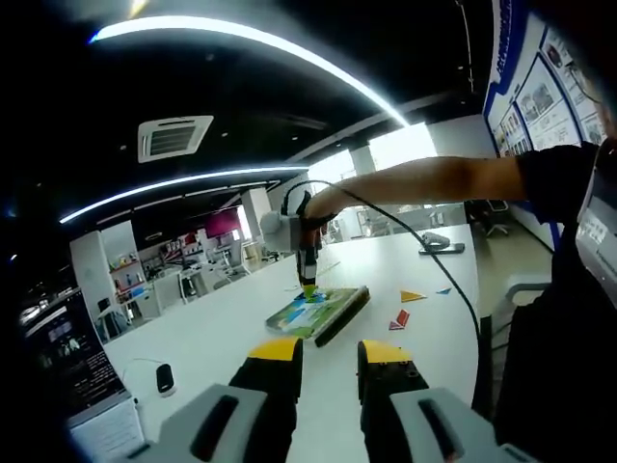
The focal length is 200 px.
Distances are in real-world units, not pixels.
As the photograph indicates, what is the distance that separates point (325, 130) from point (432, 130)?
7.454 feet

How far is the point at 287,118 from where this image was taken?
2816 mm

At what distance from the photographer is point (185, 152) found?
2167 mm

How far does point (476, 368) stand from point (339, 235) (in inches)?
174.28

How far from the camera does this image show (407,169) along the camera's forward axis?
300mm

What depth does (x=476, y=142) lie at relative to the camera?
2.823 metres

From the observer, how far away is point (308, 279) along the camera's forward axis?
0.393 meters

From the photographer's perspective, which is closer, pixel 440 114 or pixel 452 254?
pixel 452 254

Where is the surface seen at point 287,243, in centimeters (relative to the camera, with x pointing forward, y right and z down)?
(35.4, -6.1, -0.6)

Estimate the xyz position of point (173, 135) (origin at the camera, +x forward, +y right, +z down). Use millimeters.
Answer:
(1645, -1774, -1324)

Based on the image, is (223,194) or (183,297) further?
(223,194)

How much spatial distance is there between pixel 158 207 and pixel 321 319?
584.5cm

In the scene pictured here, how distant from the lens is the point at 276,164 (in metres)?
4.551

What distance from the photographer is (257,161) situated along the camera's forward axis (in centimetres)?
413.2

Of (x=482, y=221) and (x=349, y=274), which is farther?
(x=482, y=221)

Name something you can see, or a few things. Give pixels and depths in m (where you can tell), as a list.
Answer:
- sheet (313, 311): 0.454 m
- dark mouse (165, 377)

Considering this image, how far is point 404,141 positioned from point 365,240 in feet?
11.909

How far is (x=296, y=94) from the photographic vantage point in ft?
7.344
